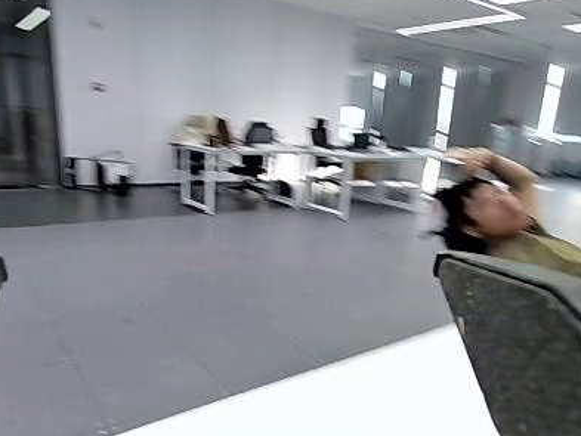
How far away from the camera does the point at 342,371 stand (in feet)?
2.173

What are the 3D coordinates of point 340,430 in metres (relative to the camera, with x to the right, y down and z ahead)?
(0.060, 0.255, 0.521)

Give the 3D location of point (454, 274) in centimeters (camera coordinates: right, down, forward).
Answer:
(3.2, 1.1, 9.1)

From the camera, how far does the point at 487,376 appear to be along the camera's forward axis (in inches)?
3.15

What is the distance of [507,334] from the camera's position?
0.245ft

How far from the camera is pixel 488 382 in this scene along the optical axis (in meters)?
0.080

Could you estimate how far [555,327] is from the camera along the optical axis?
0.213 ft

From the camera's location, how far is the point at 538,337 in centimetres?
6.8

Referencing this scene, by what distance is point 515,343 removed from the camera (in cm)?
7.3

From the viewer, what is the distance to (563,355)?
0.207 ft

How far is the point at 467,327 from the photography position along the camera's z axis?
0.284ft

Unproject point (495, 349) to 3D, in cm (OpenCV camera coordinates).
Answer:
(3.5, 2.3, 7.8)
